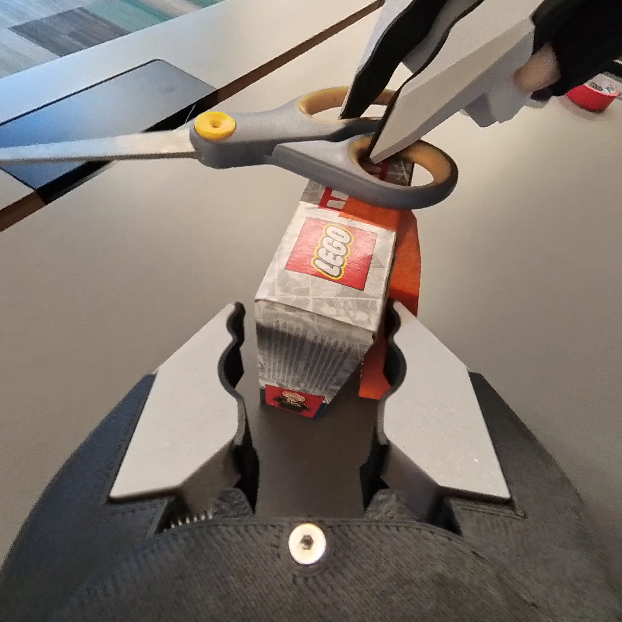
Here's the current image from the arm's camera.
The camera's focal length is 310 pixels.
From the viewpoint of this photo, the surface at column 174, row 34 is 47.2 cm away.
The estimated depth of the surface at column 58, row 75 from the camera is 37.8 cm.
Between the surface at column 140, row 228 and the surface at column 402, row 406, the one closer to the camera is the surface at column 402, row 406.
